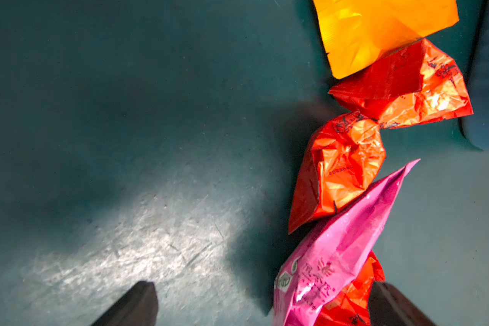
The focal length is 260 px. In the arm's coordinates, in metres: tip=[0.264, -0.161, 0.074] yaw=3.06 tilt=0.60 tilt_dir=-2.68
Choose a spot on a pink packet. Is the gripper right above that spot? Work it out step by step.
Pink packet: pixel (327, 259)
Going straight down, the gripper lands at: (208, 228)
Error right in the image: about 0.059 m
Error up in the image: about -0.016 m
Image right, in the arm's axes = (cos(yaw), sin(yaw)) = (cos(3.06), sin(3.06)) = (-0.997, 0.082)
Image up, in the arm's axes = (-sin(yaw), cos(yaw)) = (-0.082, -0.997)
Move = error right * image right + error up * image up = 0.059 * (-0.997, 0.082) + (-0.016) * (-0.082, -0.997) = (-0.058, 0.021) m
Goal = tip + move = (0.264, -0.161) + (-0.058, 0.021) = (0.206, -0.140) m
Distance to move = sqrt((-0.058)^2 + 0.021^2) = 0.062 m
Lined up (within 0.02 m)? 0.062 >= 0.02, so no
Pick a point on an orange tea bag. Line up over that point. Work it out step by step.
Orange tea bag: pixel (388, 3)
Going straight down, the gripper lands at: (208, 228)
Error right in the image: about 0.117 m
Error up in the image: about 0.129 m
Image right, in the arm's axes = (cos(yaw), sin(yaw)) = (cos(3.06), sin(3.06)) = (-0.997, 0.082)
Image up, in the arm's axes = (-sin(yaw), cos(yaw)) = (-0.082, -0.997)
Move = error right * image right + error up * image up = 0.117 * (-0.997, 0.082) + 0.129 * (-0.082, -0.997) = (-0.127, -0.119) m
Goal = tip + move = (0.264, -0.161) + (-0.127, -0.119) = (0.137, -0.280) m
Distance to move = sqrt((-0.127)^2 + (-0.119)^2) = 0.174 m
Lined up before the move (within 0.02 m)? 0.174 >= 0.02, so no
